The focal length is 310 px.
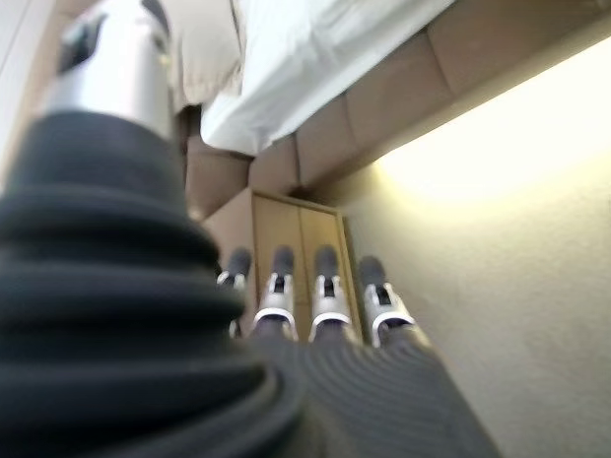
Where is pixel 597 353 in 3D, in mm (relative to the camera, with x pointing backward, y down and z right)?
(-512, 184, 436)

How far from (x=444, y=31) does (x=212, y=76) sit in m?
0.537

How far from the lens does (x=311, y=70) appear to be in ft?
2.175

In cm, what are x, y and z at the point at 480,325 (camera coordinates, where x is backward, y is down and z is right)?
(-62.7, 18.0, 32.7)

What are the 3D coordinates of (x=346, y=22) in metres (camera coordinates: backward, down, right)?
(-0.575, -0.392, 0.076)

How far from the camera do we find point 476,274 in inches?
25.13

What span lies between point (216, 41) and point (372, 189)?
54.7 cm

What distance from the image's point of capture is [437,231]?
69.8cm

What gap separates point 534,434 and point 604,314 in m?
0.222

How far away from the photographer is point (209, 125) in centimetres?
84.6

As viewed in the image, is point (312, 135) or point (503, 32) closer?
point (503, 32)

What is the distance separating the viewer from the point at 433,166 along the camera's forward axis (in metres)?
0.718

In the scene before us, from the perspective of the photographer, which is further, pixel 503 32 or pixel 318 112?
pixel 318 112

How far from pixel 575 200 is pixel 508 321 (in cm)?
23.4

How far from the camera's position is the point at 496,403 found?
1.953 feet

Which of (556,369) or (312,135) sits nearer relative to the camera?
(556,369)

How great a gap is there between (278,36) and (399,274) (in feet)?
1.934

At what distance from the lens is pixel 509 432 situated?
576 millimetres

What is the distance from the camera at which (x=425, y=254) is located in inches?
27.87

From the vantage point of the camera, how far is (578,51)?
0.497 m

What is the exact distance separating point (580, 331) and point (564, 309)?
0.116ft
